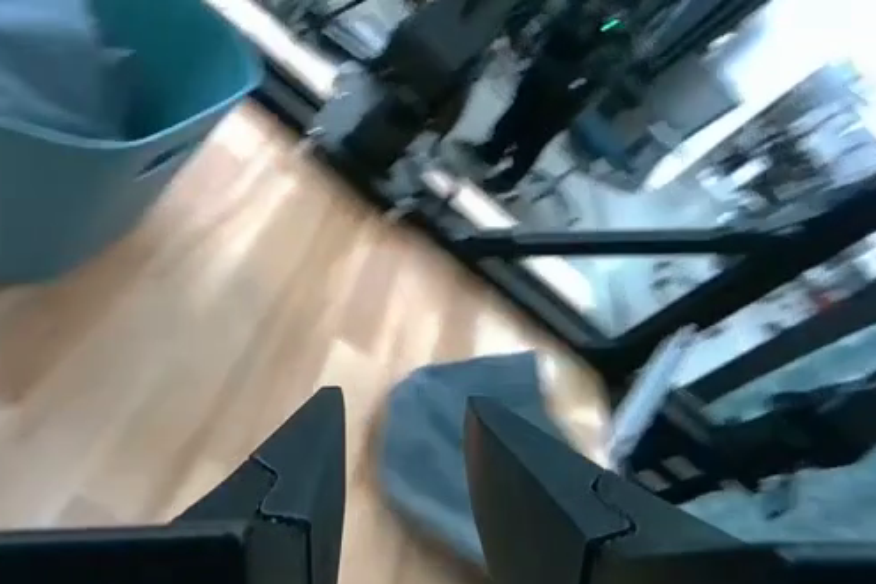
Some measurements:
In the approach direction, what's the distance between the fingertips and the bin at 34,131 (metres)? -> 0.126 m ahead.
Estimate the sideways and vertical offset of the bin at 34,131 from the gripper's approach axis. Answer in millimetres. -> Move 137 mm to the left and 51 mm up.
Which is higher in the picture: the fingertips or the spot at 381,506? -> The fingertips are higher in the picture.
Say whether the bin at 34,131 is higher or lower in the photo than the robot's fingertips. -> The bin at 34,131 is higher in the photo.
